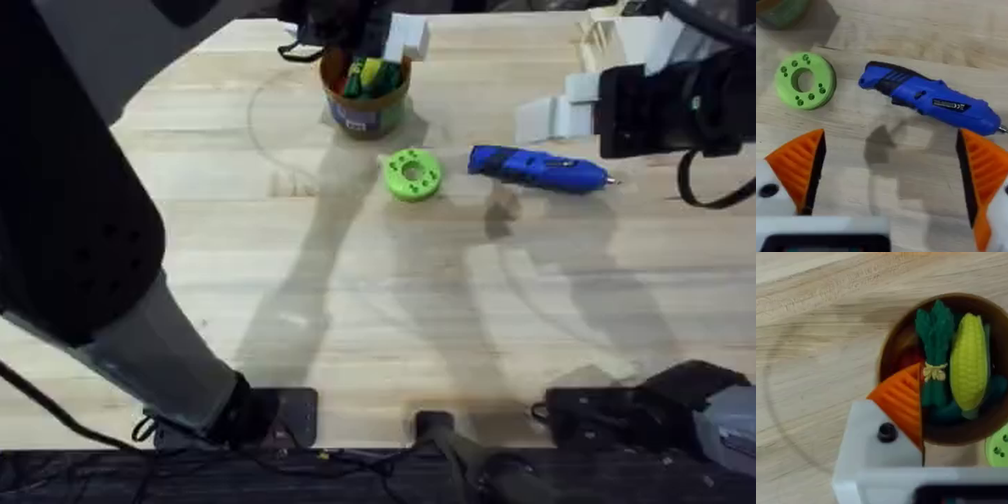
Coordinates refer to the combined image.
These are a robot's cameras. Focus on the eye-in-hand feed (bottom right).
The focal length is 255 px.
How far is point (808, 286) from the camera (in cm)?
32.6
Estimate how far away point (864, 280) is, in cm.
33.3
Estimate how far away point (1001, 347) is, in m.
0.282
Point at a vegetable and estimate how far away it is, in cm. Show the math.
Location: (968, 360)
Opposite edges: (969, 313), (969, 418)
Size in the image = 418 - 313 = 105 px
Actual size ≈ 10.7 cm
Distance = focal length × actual size / size in the image = 255 × 10.7 / 105 = 26.0 cm
